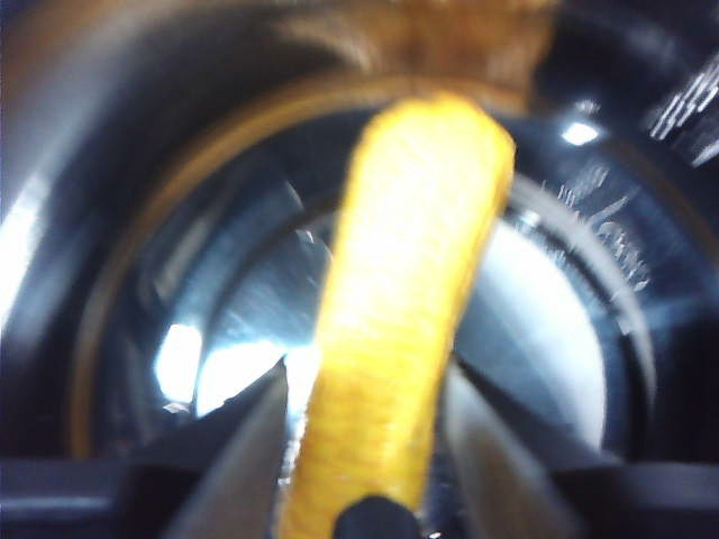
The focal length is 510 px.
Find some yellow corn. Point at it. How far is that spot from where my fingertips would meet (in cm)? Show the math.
Where the fingertips would meet: pixel (368, 365), depth ≈ 13.4 cm
Yellow corn: pixel (411, 281), depth ≈ 11.6 cm
Ahead = object depth - fingertip depth = 11.6 - 13.4 = -1.8 cm
Right of the fingertips ≈ 1.0 cm
Down from the fingertips ≈ -2.3 cm
Straight-line distance = sqrt(ahead^2 + right^2 + down^2) = sqrt((-1.8)^2 + 1.0^2 + (-2.3)^2) = 3.1 cm
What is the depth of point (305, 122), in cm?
15.4
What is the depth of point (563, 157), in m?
0.15
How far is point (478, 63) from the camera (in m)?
0.14
